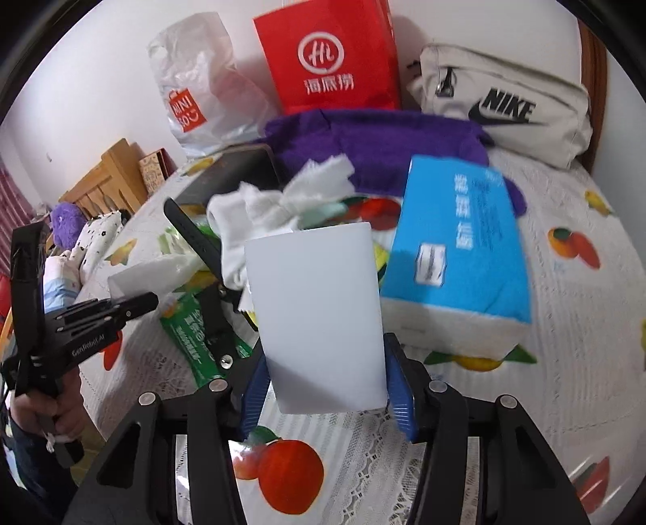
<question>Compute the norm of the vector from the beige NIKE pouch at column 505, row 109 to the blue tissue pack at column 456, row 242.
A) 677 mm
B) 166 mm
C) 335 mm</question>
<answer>C) 335 mm</answer>
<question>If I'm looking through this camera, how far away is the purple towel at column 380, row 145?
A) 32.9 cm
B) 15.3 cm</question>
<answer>A) 32.9 cm</answer>
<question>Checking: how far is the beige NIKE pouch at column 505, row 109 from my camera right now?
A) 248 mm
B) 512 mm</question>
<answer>A) 248 mm</answer>
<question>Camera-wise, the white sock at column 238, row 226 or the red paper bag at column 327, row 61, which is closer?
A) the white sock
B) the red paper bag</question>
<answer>A) the white sock</answer>
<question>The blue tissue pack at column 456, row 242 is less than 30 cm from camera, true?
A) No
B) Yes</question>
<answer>B) Yes</answer>
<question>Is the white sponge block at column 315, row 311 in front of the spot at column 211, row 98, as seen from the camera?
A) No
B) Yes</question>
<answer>B) Yes</answer>
